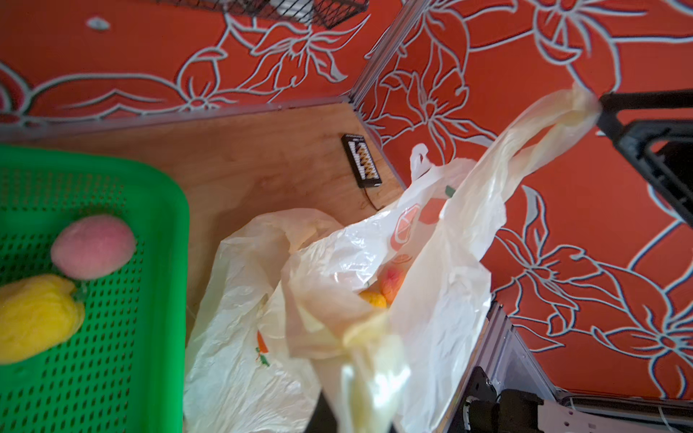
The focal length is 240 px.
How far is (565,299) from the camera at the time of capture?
0.59 meters

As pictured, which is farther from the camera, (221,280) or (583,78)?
(583,78)

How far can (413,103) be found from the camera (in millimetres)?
683

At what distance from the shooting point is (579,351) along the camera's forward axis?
0.61 meters

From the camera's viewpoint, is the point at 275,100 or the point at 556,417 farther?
the point at 275,100

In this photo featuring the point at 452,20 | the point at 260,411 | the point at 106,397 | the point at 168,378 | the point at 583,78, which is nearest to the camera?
the point at 168,378

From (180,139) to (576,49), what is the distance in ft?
2.39

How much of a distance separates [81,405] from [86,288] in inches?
4.38

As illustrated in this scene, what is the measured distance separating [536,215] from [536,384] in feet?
1.43

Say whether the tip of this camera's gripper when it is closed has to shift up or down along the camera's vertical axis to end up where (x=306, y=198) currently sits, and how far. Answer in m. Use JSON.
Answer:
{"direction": "up", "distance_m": 0.071}

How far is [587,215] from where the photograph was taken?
0.51 metres

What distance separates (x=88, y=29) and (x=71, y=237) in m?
0.23

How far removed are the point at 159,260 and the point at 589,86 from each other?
75.3 centimetres

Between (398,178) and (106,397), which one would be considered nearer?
(106,397)

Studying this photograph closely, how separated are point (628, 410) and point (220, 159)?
3.385 ft

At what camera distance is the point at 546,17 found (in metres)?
0.46

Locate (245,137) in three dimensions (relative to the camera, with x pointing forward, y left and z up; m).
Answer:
(0.494, 0.213, 0.138)

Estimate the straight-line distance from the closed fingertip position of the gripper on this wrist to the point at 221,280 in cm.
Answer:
29.6

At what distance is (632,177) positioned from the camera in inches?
17.69

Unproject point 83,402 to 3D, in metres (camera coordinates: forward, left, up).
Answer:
(0.254, 0.280, -0.189)

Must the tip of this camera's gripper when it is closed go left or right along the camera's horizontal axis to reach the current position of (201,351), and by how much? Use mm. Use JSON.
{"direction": "left", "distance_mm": 182}

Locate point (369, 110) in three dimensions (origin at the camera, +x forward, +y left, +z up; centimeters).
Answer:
(78.7, -6.0, 30.1)

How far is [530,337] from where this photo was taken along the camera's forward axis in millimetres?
679

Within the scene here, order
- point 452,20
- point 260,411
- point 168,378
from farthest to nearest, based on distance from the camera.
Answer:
point 452,20 > point 260,411 > point 168,378

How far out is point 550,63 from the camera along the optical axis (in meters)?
0.47

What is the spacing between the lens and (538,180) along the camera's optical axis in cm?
54.7

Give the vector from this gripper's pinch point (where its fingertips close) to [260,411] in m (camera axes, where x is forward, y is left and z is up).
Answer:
(0.223, 0.119, -0.198)
